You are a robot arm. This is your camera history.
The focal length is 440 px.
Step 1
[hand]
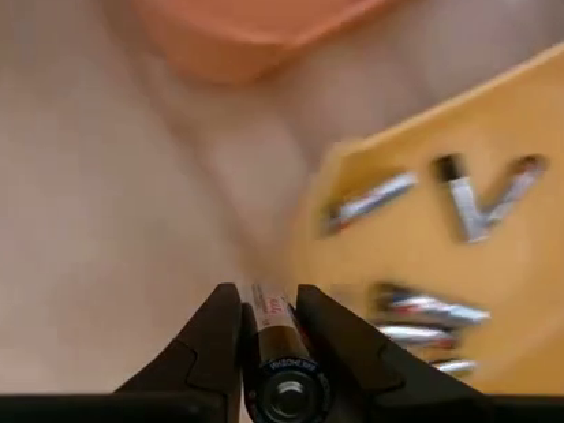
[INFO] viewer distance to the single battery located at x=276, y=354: 6.9 cm.
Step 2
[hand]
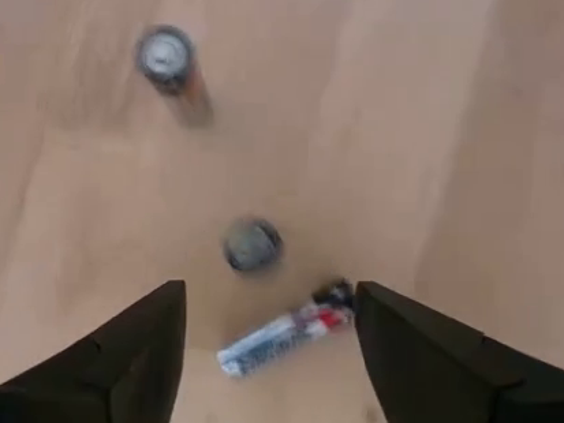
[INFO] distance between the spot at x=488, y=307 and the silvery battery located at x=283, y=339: 7.3 cm.
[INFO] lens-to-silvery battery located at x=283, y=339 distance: 14.5 cm.
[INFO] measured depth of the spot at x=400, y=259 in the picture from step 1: 21.7 cm.
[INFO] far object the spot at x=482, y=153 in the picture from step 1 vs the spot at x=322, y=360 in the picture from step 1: The spot at x=482, y=153 in the picture from step 1.
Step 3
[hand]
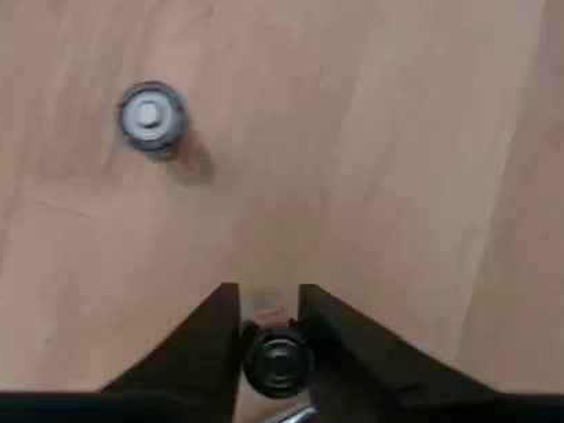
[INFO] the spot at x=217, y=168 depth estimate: 13.5 cm.
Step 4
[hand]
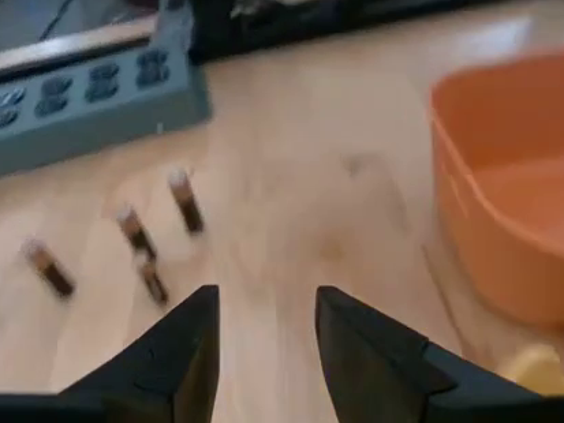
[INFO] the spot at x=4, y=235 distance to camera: 35.6 cm.
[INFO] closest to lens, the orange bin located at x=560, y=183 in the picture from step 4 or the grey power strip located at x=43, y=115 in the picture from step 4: The orange bin.
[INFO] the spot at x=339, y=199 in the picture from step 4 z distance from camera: 33.1 cm.
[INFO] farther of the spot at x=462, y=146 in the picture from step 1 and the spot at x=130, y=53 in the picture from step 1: The spot at x=462, y=146 in the picture from step 1.
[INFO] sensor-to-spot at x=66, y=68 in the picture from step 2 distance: 15.8 cm.
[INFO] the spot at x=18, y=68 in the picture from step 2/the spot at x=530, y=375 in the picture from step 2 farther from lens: The spot at x=18, y=68 in the picture from step 2.
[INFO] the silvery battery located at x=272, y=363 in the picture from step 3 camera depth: 7.9 cm.
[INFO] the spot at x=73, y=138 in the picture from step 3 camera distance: 13.5 cm.
